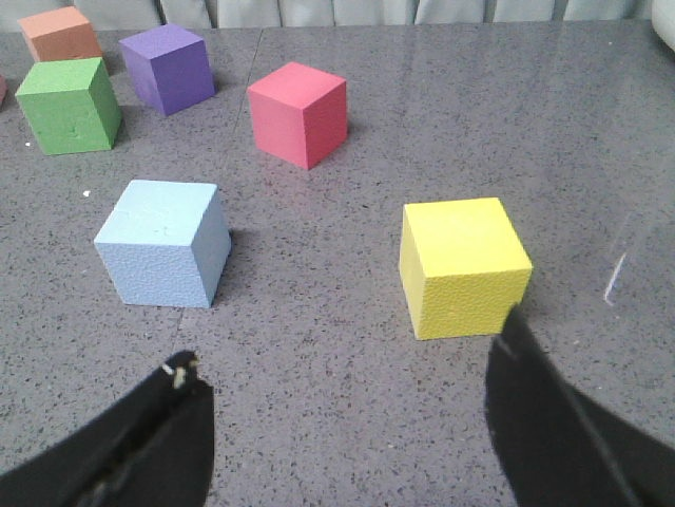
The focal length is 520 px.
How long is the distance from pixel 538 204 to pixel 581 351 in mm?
137

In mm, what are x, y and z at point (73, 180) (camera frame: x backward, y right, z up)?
(-452, -225, 53)

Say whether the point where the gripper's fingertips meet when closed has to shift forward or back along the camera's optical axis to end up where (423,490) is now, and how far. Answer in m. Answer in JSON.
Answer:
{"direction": "forward", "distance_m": 0.143}

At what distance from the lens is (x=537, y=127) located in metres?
0.49

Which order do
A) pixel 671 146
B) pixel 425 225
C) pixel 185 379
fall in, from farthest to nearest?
pixel 671 146, pixel 425 225, pixel 185 379

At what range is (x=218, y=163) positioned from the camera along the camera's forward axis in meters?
0.46

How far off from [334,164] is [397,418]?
0.24 metres

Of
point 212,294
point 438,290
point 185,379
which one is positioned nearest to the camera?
point 185,379

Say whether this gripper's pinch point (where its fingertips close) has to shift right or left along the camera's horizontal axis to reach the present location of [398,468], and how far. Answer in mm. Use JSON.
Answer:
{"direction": "right", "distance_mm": 30}

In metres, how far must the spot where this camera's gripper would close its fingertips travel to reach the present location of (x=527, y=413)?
0.04

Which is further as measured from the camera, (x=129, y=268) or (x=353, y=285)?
(x=353, y=285)

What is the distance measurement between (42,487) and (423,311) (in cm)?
25.2

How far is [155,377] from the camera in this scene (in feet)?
0.32

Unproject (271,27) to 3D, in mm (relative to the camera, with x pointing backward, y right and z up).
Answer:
(-676, -81, 276)

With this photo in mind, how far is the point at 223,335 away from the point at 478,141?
0.29m

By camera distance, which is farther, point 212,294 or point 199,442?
point 212,294

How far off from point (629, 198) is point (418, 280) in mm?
223

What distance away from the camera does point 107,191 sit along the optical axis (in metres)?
0.44

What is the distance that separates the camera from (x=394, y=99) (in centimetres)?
53.5

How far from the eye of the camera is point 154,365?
1.037ft

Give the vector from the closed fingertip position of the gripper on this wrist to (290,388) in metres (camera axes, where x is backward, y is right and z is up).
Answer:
(-0.185, -0.028, -0.053)

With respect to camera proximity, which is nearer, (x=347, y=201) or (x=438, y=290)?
(x=438, y=290)

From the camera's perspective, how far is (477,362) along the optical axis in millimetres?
310

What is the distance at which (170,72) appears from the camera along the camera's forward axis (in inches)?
19.70

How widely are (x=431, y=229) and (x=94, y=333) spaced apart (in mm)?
223

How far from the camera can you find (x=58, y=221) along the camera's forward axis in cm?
41.3

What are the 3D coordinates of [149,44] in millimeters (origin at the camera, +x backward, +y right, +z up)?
(-503, -178, 188)
